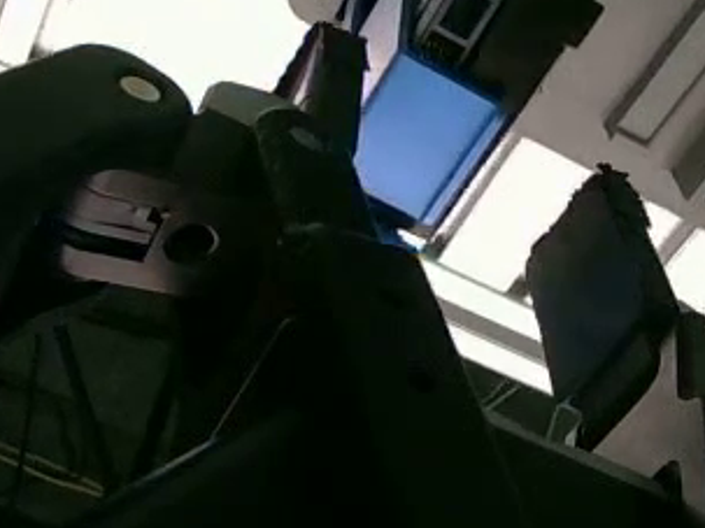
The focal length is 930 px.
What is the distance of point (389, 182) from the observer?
162mm

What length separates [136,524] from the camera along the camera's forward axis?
69 millimetres

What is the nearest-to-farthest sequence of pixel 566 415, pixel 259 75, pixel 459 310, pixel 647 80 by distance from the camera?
1. pixel 566 415
2. pixel 647 80
3. pixel 259 75
4. pixel 459 310

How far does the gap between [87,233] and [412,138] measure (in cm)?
7.0

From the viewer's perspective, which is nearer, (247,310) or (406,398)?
(406,398)

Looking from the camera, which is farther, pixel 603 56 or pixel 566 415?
pixel 603 56

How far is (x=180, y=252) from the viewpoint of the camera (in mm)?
105

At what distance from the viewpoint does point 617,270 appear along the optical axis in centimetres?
13.1

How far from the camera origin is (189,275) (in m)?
0.104

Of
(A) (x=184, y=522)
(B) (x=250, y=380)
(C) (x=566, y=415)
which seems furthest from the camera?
(C) (x=566, y=415)

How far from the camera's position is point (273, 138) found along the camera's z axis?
0.366 feet

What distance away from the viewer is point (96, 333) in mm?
1397

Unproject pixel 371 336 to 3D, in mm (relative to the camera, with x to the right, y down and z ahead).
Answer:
(2, 6, 82)

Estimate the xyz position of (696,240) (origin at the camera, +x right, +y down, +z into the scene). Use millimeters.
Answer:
(133, -9, 351)

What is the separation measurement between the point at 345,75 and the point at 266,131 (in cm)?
2.7

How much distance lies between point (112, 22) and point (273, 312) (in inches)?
9.76

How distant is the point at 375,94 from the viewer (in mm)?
153

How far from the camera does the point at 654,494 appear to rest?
0.092 meters

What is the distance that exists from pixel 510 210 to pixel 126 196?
0.863 ft

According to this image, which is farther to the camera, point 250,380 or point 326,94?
point 326,94

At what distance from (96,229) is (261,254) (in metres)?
0.018

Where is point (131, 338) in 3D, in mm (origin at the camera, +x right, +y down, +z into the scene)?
(-326, 108, 1399)

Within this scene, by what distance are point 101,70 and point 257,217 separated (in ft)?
0.077
